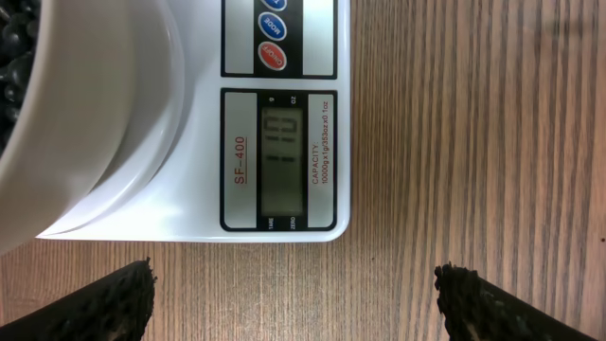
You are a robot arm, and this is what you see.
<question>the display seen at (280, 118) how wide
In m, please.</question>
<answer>It's about 0.019 m across.</answer>
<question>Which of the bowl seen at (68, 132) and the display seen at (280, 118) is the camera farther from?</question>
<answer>The display.</answer>
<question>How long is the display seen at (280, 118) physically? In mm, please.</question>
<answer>51 mm or so.</answer>
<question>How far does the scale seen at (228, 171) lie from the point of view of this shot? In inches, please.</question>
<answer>Depth: 5.7 in.</answer>
